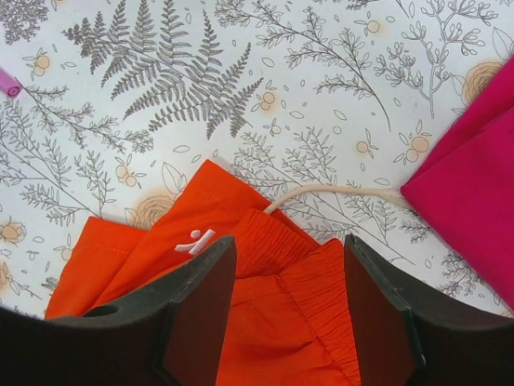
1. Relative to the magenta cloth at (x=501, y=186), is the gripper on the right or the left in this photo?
left
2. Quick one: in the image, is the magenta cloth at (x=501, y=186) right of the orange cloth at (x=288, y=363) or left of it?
right
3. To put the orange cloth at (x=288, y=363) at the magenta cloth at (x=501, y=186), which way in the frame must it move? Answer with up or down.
up
